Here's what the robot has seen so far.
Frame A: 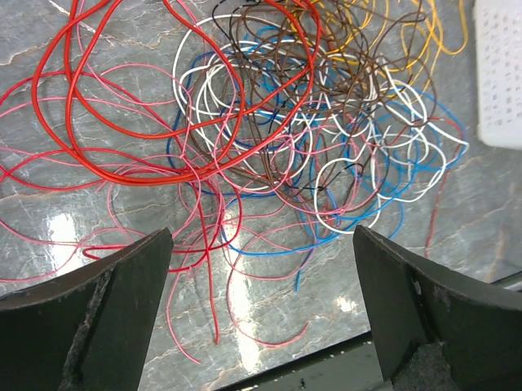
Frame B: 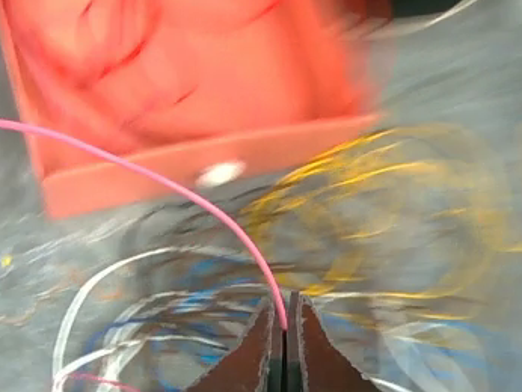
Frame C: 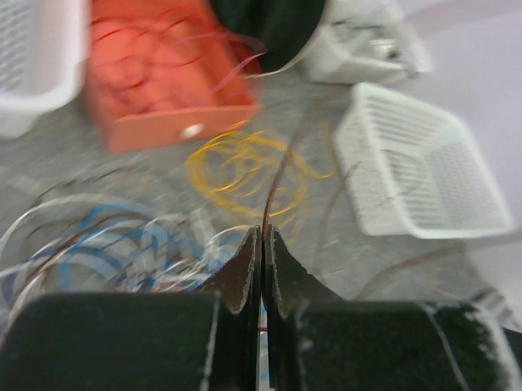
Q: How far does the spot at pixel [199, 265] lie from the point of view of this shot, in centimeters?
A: Looks like 36.3 cm.
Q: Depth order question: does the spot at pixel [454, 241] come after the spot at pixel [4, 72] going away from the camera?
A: yes
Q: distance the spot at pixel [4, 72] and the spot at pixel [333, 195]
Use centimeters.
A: About 44.4 cm, straight-line.
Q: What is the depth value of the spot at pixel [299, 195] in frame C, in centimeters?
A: 49.4 cm or so.
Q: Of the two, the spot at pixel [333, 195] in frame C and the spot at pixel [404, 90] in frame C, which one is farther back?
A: The spot at pixel [404, 90] in frame C is more distant.
